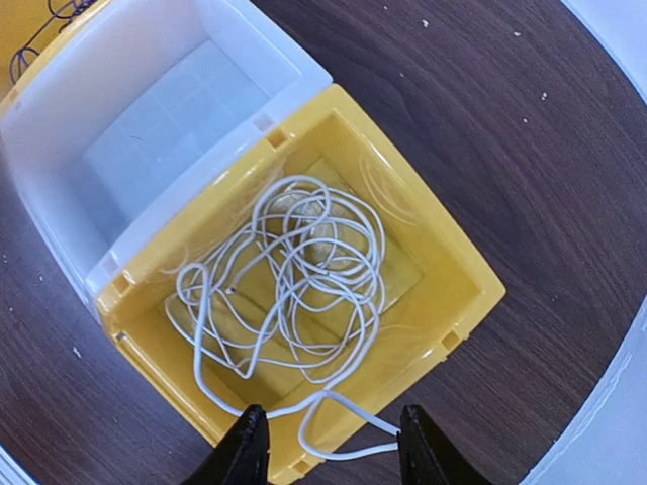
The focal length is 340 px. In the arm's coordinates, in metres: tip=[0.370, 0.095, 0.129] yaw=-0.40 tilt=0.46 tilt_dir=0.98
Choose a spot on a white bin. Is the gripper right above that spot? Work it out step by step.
White bin: at (149, 96)
Going straight down, the gripper lands at: (316, 336)
Offset right in the picture ~ -0.113 m
Offset up in the picture ~ 0.161 m
Picture right, in the arm's axes = (cos(yaw), sin(yaw)) = (cos(-0.40), sin(-0.40)) = (0.921, -0.389)
Picture up, in the arm's axes = (-sin(yaw), cos(yaw)) = (0.389, 0.921)
Move = offset right * picture right + offset up * picture up = -0.113 * (0.921, -0.389) + 0.161 * (0.389, 0.921) = (-0.041, 0.192) m
Goal = tip + move = (0.370, 0.095) + (-0.041, 0.192) = (0.329, 0.287) m
Length of the move = sqrt((-0.041)**2 + 0.192**2) = 0.196 m
Lined up (within 0.02 m)? 0.196 >= 0.02, so no
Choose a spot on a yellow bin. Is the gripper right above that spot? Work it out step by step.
Yellow bin: at (443, 288)
Going straight down, the gripper lands at: (316, 336)
Offset right in the picture ~ 0.064 m
Offset up in the picture ~ 0.031 m
Picture right, in the arm's axes = (cos(yaw), sin(yaw)) = (cos(-0.40), sin(-0.40)) = (0.921, -0.389)
Picture up, in the arm's axes = (-sin(yaw), cos(yaw)) = (0.389, 0.921)
Move = offset right * picture right + offset up * picture up = 0.064 * (0.921, -0.389) + 0.031 * (0.389, 0.921) = (0.071, 0.004) m
Goal = tip + move = (0.370, 0.095) + (0.071, 0.004) = (0.441, 0.099) m
Length of the move = sqrt(0.071**2 + 0.004**2) = 0.071 m
Lined up (within 0.02 m)? 0.071 >= 0.02, so no
